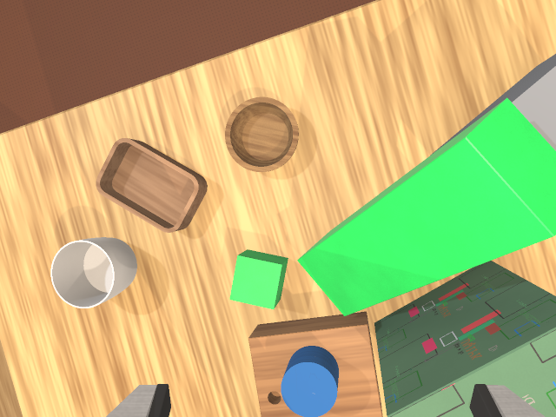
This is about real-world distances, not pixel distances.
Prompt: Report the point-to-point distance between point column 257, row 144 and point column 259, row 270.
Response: 9.9 cm

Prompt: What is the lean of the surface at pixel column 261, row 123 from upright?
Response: 90°

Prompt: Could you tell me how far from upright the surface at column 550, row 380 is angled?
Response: 90°

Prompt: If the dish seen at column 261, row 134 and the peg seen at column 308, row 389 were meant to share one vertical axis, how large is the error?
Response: 17.4 cm

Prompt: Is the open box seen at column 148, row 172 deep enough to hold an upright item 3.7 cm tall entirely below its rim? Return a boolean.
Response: false

